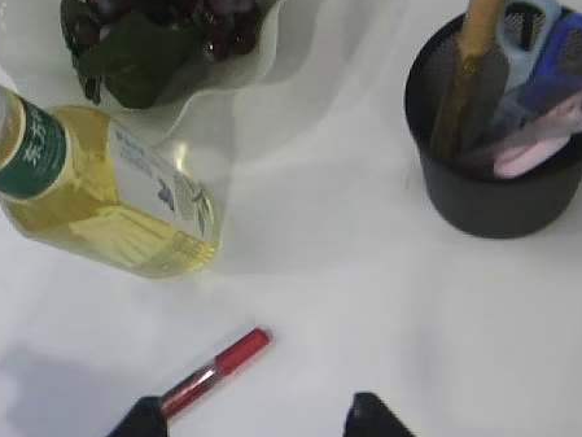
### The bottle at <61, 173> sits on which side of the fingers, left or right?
left

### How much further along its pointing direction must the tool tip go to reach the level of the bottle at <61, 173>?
6.8 inches

